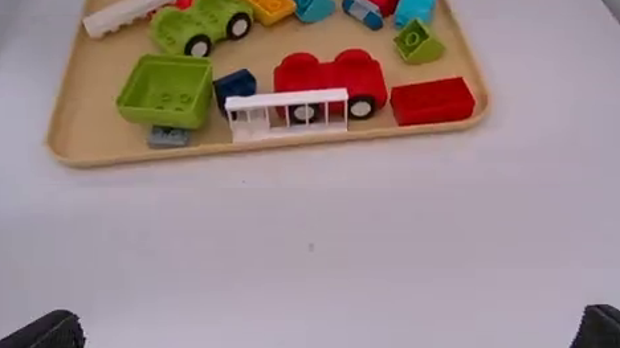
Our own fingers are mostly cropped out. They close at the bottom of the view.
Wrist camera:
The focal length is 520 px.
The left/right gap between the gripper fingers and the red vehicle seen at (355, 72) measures 2.1 centimeters right.
